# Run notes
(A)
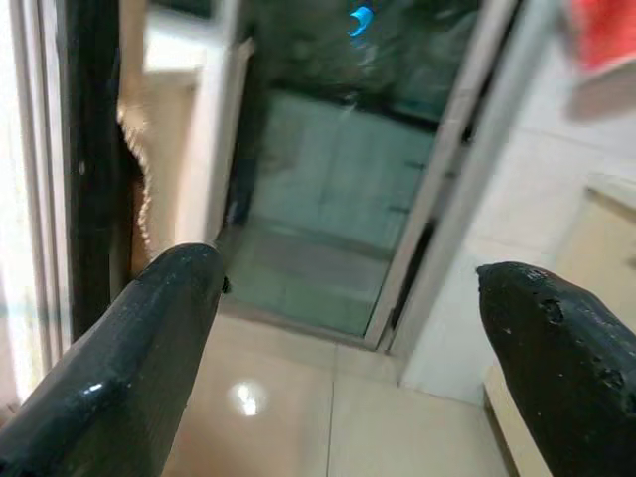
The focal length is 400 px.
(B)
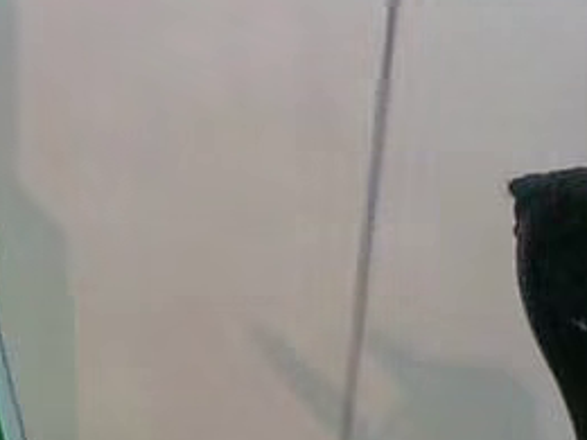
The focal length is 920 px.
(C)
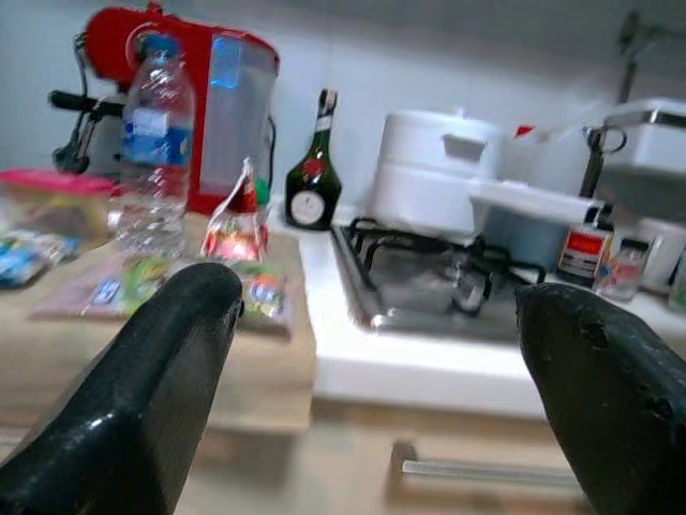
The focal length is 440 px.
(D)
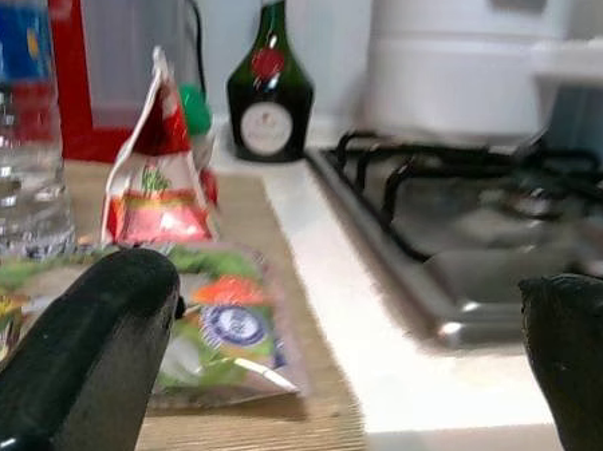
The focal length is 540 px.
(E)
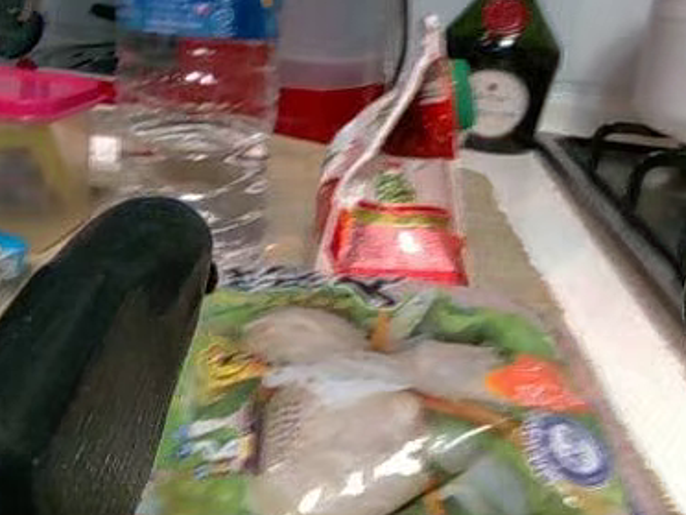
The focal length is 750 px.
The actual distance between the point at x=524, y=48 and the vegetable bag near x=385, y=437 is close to 46.2 cm.
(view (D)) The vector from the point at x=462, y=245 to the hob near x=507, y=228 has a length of 4.8 cm.
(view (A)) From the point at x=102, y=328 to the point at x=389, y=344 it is 133.2 cm.
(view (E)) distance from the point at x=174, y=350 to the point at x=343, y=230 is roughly 19.2 cm
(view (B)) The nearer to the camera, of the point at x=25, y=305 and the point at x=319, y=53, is the point at x=319, y=53.
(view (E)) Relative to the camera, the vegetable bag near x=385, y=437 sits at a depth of 17.3 cm.
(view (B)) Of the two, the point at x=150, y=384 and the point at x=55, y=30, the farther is the point at x=150, y=384.
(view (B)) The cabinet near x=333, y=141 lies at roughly 56.6 cm from the camera.
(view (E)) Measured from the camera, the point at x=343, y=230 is 28.0 cm away.
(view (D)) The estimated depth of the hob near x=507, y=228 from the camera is 35.4 cm.
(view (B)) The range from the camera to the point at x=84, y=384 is 73.8 cm.
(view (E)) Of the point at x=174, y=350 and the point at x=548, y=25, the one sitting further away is the point at x=548, y=25.
